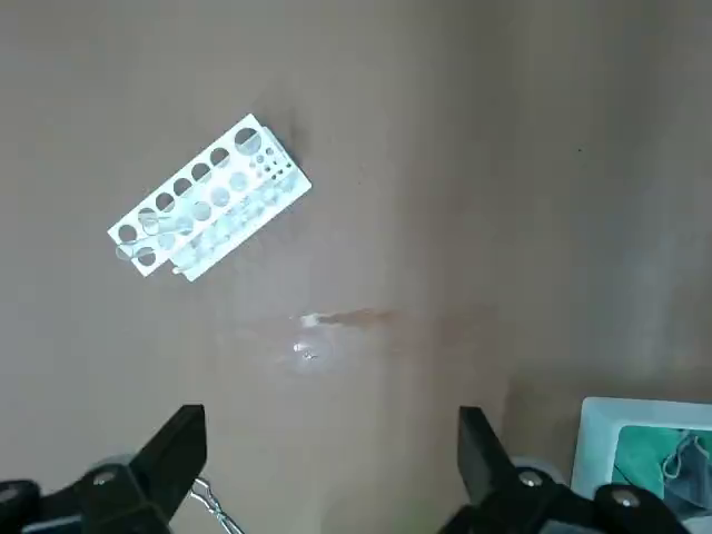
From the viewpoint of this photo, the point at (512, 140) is five hundred seventy-six millimetres away.
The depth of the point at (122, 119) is five hundred seventy-two millimetres.
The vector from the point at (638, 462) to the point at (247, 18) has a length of eight hundred seventeen millimetres.
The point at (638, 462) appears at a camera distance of six hundred twenty millimetres.
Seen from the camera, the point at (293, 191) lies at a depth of five hundred eighty-three millimetres.
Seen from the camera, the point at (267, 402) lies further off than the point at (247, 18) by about ninety-nine millimetres.
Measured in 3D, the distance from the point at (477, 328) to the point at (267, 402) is three hundred thirty millimetres.
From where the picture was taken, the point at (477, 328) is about six hundred twenty-six millimetres away.
